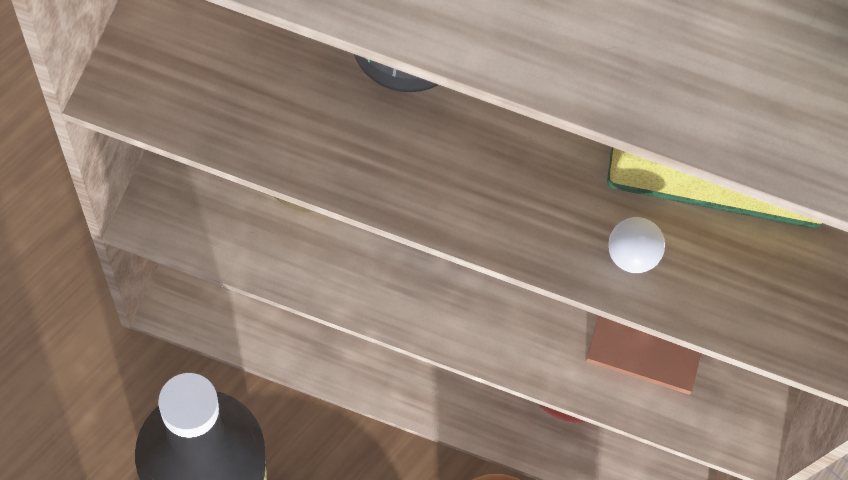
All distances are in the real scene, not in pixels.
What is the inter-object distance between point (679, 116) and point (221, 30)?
290 millimetres

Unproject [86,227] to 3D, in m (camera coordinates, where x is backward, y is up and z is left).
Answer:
(-1.089, 0.009, 0.255)

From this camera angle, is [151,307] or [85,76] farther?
[151,307]

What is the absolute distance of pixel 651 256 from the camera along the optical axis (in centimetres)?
70.7

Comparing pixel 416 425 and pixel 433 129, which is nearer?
pixel 433 129

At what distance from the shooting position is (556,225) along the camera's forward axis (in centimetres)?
73.4

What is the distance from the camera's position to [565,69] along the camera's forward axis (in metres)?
0.568

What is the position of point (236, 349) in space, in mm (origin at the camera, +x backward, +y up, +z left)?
(-1057, -80, 138)

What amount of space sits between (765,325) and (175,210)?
38.0cm

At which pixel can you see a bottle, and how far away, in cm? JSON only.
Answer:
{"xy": [199, 435], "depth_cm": 75.2}

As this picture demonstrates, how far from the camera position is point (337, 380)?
1055mm

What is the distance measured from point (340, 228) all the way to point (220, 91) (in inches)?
7.39

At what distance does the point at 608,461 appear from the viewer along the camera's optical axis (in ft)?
3.449

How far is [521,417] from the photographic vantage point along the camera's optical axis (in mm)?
1057

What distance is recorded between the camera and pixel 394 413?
105.0 cm

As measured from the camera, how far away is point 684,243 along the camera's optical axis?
0.737 m

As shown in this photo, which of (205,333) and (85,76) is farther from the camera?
(205,333)

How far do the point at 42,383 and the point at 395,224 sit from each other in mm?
425
